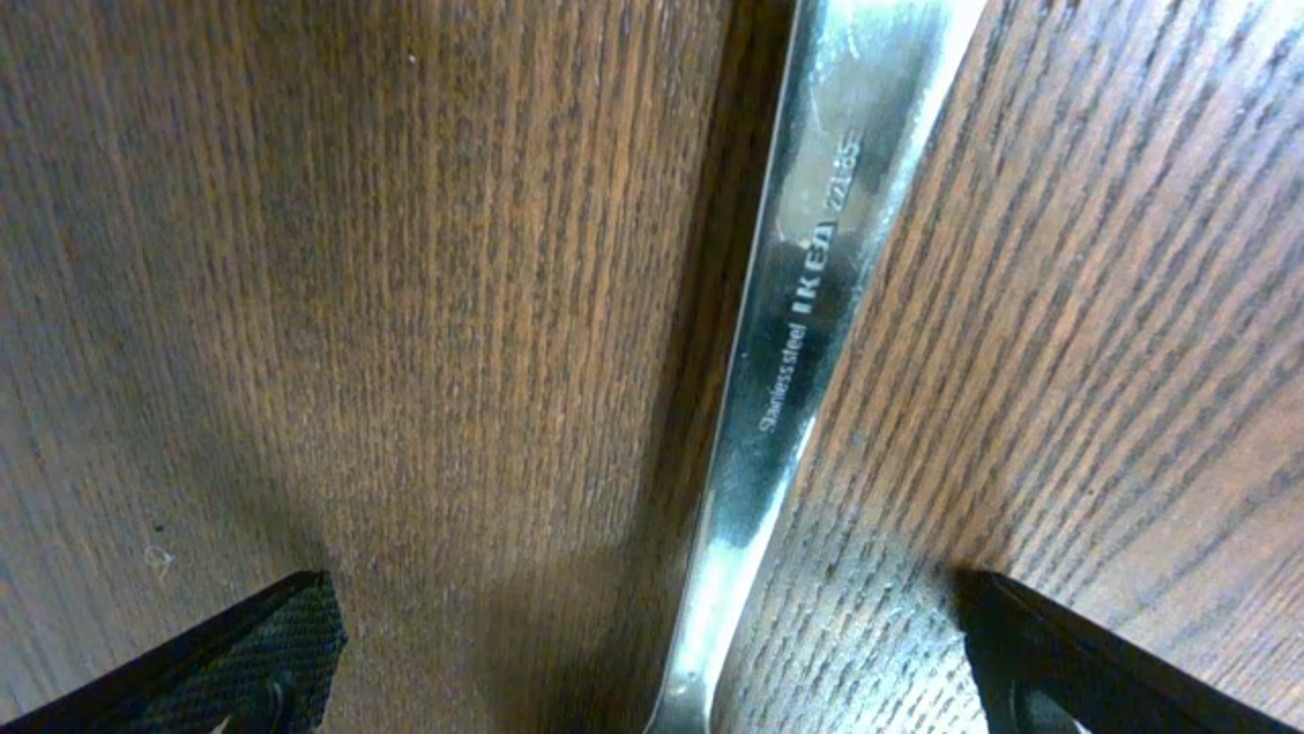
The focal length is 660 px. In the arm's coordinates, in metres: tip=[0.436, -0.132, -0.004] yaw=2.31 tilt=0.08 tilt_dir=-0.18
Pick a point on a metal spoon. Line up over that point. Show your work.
Metal spoon: pixel (877, 49)
Going straight down, the gripper lands at: (646, 589)
Offset right in the image ~ 0.021 m
Offset up in the image ~ 0.072 m
Image right, in the arm's axes = (cos(yaw), sin(yaw)) = (cos(2.31), sin(2.31)) = (-0.674, 0.739)
Image up, in the arm's axes = (-sin(yaw), cos(yaw)) = (-0.739, -0.674)
Move = offset right * image right + offset up * image up = 0.021 * (-0.674, 0.739) + 0.072 * (-0.739, -0.674) = (-0.067, -0.033) m
Goal = tip + move = (0.436, -0.132) + (-0.067, -0.033) = (0.369, -0.165) m
Length of the move = sqrt((-0.067)**2 + (-0.033)**2) = 0.075 m
Already lined up (within 0.02 m)? 0.075 >= 0.02, so no
